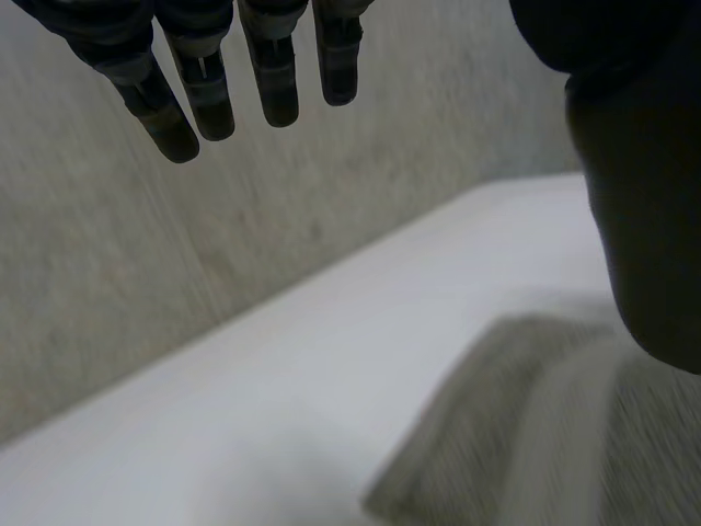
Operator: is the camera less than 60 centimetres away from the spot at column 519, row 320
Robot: yes
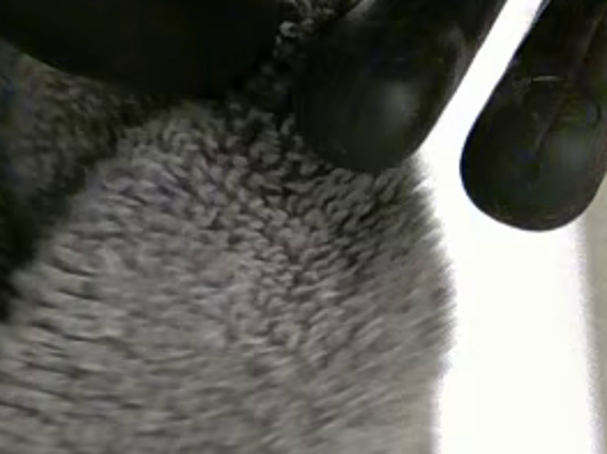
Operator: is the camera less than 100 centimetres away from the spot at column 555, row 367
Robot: yes
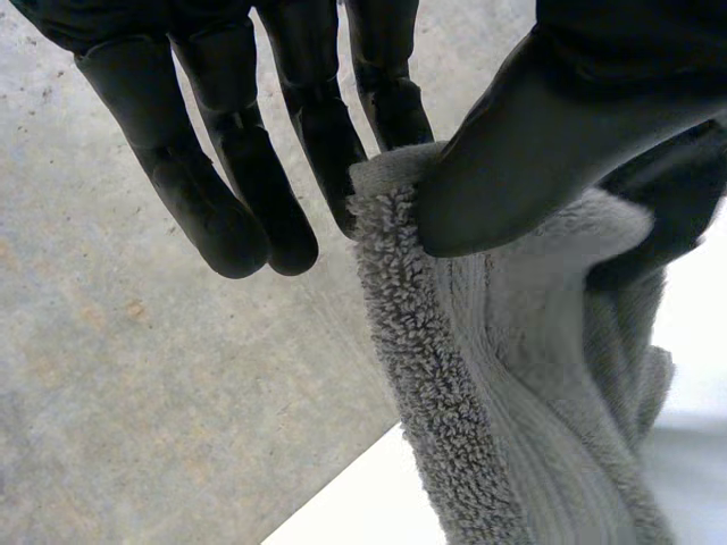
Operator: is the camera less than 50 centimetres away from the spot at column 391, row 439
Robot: no
